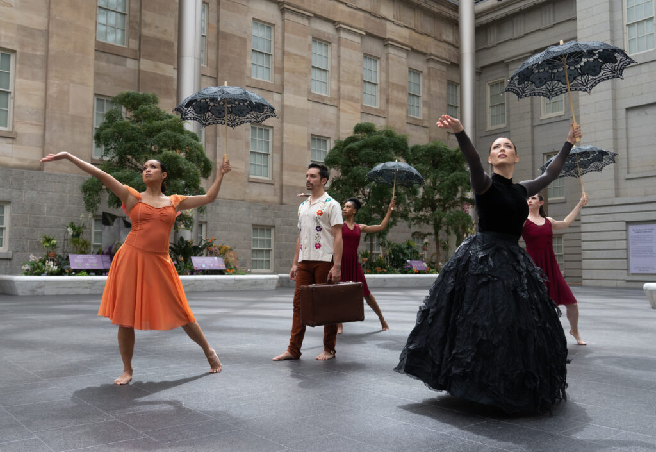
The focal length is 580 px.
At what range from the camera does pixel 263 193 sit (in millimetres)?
25844

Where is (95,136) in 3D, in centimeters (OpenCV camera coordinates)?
(-744, -287, 1842)

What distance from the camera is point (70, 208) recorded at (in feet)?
65.1

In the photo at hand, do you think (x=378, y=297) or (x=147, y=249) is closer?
(x=147, y=249)

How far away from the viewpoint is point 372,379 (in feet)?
17.7

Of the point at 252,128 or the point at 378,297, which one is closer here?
the point at 378,297

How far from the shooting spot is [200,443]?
3443 mm

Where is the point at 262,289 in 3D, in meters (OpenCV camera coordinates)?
(-2.26, 2.19, 19.81)

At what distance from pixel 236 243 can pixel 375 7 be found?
15361 millimetres

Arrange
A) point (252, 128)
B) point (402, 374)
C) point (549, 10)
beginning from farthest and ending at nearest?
point (549, 10) > point (252, 128) > point (402, 374)

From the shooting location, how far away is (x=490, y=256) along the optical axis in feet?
14.6

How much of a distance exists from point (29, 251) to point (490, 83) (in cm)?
2734

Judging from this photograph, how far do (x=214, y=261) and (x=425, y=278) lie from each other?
927cm

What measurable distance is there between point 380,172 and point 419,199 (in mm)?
7142

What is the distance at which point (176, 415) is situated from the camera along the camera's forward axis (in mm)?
4082

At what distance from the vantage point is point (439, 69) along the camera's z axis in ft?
110

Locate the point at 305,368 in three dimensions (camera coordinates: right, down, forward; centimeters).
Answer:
(-23, 146, 587)

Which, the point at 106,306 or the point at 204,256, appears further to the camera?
the point at 204,256

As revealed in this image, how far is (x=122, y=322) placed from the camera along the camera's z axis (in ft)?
16.4

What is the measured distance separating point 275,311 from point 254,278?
7623mm

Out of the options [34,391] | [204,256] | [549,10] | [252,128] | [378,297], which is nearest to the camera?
[34,391]

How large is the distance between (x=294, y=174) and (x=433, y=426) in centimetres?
2335

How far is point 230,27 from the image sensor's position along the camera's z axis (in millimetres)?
25188
